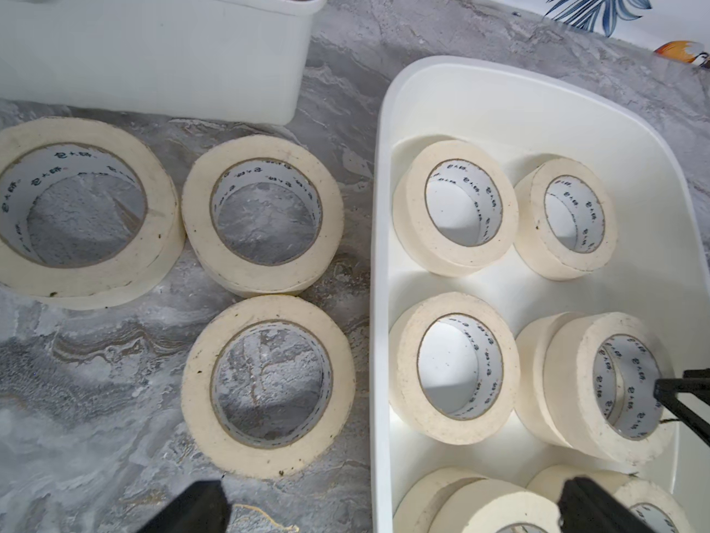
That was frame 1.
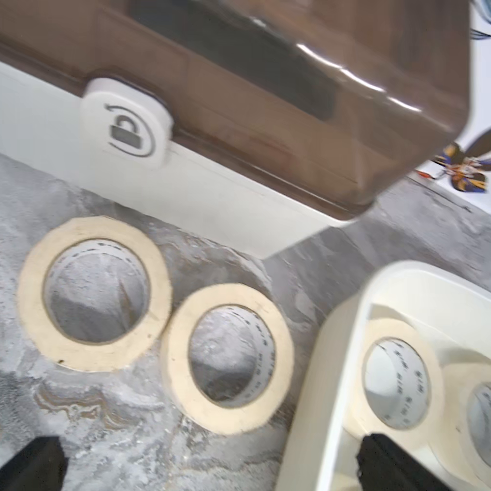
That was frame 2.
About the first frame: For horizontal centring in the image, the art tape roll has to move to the right.
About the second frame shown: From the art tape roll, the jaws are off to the left as seen in the photo.
